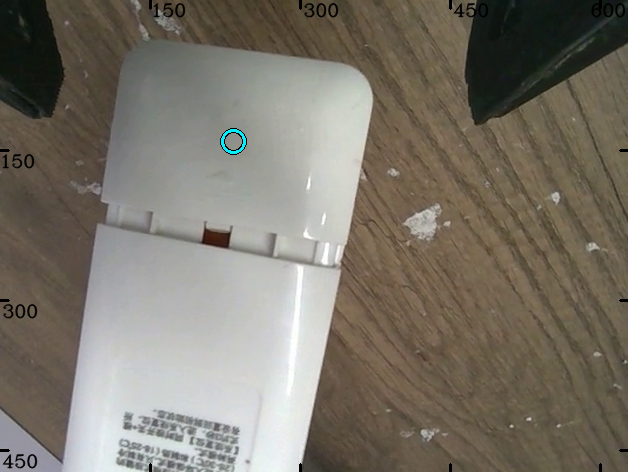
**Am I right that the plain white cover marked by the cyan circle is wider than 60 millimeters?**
No.

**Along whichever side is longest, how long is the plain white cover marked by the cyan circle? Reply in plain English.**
I'd put the plain white cover marked by the cyan circle at 53 millimeters.

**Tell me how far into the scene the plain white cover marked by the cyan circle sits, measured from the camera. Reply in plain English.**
The camera is 92 millimeters from the plain white cover marked by the cyan circle.

